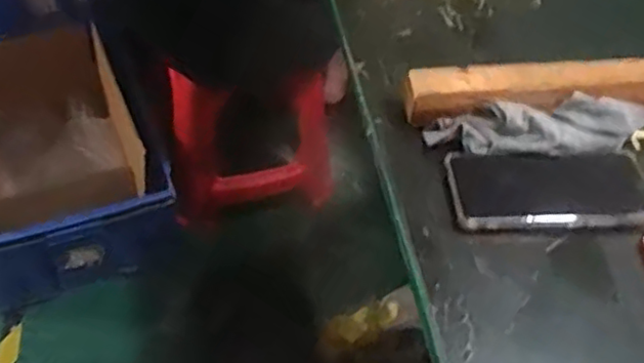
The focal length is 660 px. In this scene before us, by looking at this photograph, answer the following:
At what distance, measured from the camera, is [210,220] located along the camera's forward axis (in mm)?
1312

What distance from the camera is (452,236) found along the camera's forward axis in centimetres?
53.9

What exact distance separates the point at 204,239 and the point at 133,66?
45.2 cm

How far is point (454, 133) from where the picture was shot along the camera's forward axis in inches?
23.27

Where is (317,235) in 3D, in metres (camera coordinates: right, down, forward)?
(-0.012, 0.112, 1.407)

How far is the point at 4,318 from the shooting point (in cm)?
123.3

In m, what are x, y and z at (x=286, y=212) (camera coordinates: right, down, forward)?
(-0.075, 0.062, 1.336)

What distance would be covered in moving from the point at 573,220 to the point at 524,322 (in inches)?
4.03

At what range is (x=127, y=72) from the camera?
1.47m

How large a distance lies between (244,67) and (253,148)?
17.1 cm

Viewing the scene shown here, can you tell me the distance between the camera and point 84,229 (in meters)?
1.15

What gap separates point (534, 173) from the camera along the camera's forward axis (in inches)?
22.65

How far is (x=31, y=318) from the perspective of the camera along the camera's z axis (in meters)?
1.25

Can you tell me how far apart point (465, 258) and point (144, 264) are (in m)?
0.90

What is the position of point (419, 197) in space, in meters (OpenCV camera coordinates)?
(0.080, 0.013, 0.562)

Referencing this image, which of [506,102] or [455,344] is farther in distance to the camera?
[506,102]

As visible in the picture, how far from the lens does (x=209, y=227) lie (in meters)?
1.31

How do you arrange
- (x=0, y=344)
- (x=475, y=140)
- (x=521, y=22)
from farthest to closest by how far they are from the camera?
(x=0, y=344), (x=521, y=22), (x=475, y=140)

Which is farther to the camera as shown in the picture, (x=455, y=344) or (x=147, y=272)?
(x=147, y=272)

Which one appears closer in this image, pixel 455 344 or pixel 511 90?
pixel 455 344

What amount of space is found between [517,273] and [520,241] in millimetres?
29

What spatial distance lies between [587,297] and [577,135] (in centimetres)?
15.1

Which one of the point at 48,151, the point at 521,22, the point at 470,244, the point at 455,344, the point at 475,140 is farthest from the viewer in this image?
the point at 48,151
